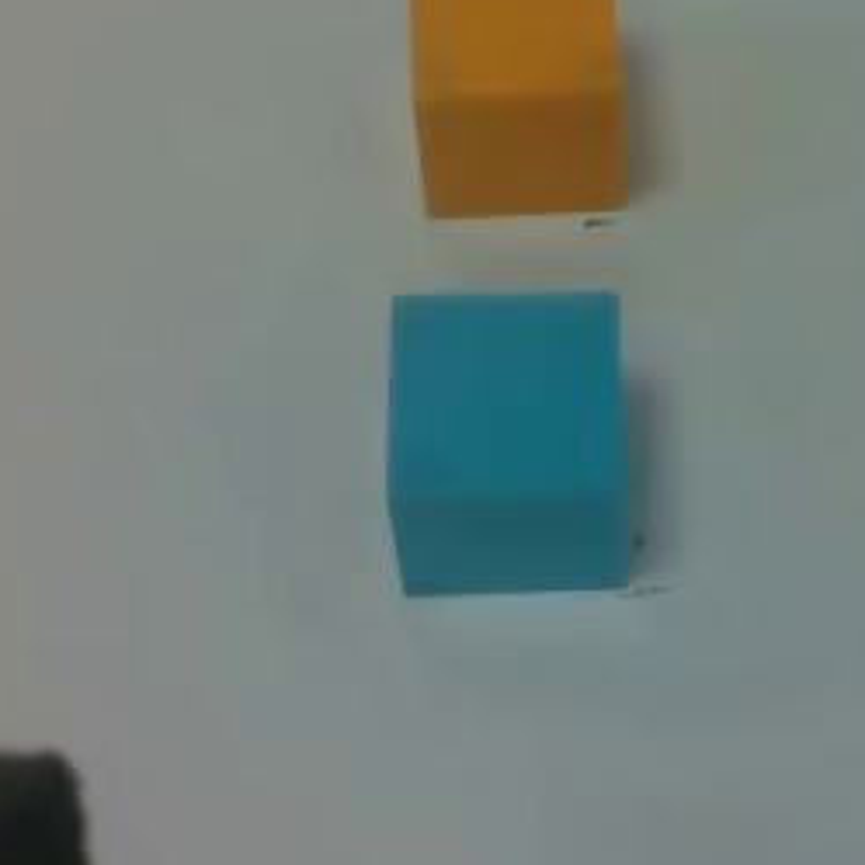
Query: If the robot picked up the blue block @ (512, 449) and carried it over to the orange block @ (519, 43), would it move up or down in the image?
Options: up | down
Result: up
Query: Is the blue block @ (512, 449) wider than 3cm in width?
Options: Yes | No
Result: Yes
